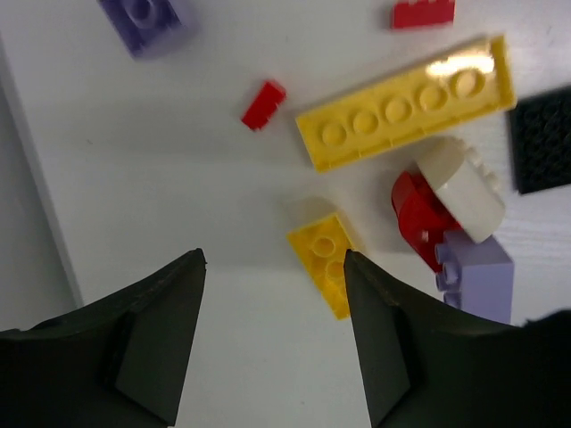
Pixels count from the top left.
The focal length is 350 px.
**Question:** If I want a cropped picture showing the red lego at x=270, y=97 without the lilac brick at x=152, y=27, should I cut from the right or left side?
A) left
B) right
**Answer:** A

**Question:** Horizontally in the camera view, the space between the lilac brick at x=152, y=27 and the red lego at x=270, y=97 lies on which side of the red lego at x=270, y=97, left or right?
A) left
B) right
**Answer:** A

